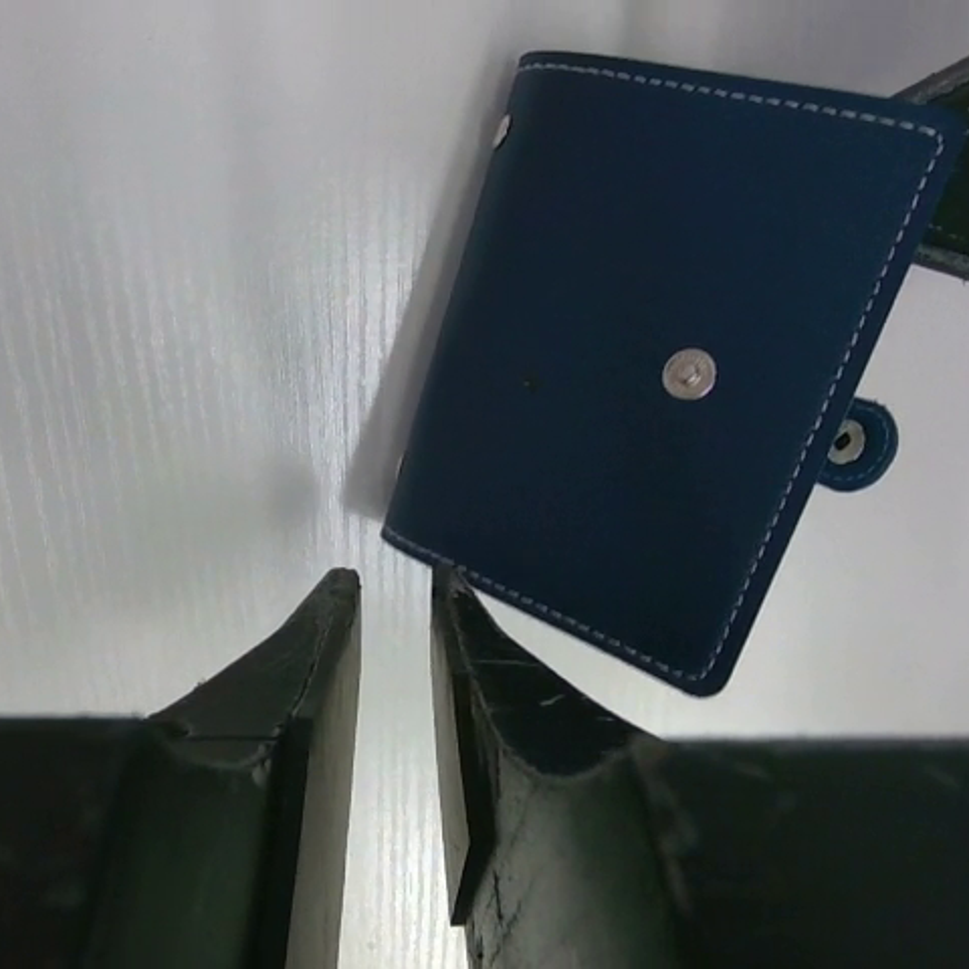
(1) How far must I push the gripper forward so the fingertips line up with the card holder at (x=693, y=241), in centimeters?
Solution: roughly 4.5 cm
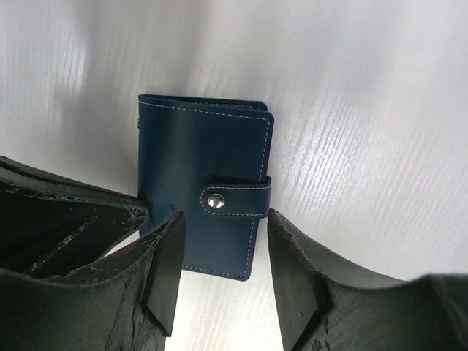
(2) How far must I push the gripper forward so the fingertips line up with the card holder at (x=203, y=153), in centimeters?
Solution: roughly 3.4 cm
